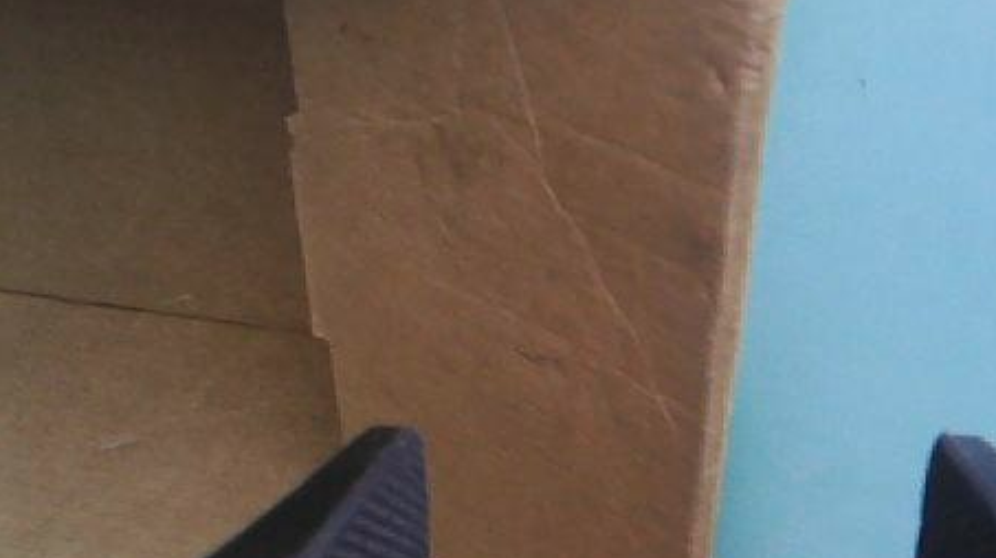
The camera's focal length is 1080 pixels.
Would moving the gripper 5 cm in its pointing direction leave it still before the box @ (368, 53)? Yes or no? yes
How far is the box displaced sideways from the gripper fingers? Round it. My estimate is 6 cm to the left.
